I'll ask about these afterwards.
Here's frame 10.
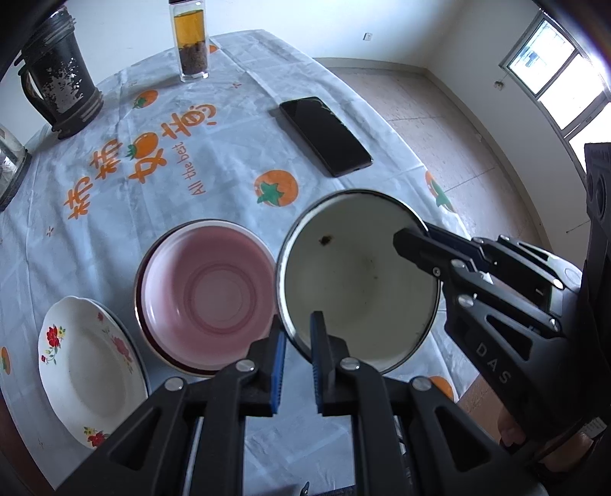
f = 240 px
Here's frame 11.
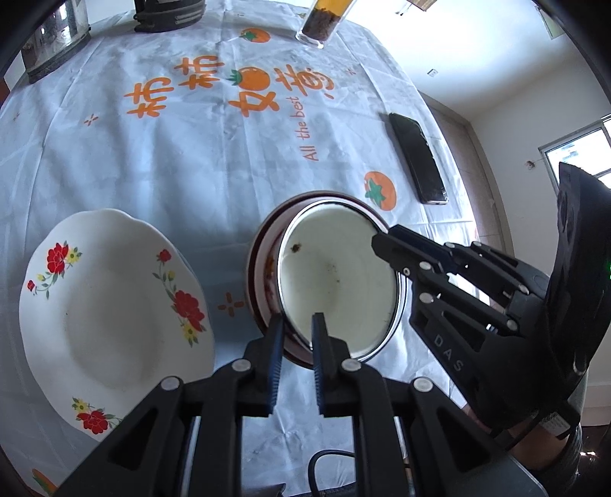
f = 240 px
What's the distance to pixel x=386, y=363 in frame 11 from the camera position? I'd say 23.0 centimetres.
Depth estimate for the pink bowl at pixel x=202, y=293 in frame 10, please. 21.1 centimetres, roughly.
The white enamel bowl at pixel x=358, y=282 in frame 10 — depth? Approximately 15.9 centimetres.
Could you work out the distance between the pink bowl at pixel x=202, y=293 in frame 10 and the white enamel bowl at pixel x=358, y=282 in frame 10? I'd say 14.6 centimetres.
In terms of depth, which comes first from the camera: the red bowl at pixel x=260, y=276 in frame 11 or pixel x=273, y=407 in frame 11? It's pixel x=273, y=407 in frame 11.
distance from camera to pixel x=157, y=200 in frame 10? It's 24.4 centimetres away.
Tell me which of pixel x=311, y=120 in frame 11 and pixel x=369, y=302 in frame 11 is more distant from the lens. That would be pixel x=311, y=120 in frame 11.
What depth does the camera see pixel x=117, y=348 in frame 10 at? 16.4 centimetres from the camera.
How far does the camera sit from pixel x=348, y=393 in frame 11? The depth is 6.9 centimetres.
